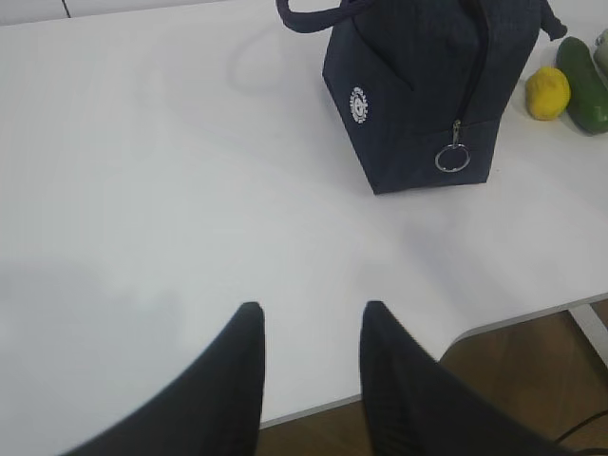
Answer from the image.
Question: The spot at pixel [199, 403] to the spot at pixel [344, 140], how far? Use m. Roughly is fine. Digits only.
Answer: 0.40

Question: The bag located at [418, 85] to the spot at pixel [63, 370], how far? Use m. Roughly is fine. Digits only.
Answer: 0.32

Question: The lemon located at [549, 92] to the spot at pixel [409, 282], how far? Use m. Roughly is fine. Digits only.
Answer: 0.26

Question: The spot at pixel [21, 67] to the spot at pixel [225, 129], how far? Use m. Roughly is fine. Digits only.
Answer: 0.24

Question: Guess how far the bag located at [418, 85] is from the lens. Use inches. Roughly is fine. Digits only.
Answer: 14

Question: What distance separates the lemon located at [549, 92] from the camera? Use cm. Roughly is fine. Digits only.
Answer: 47

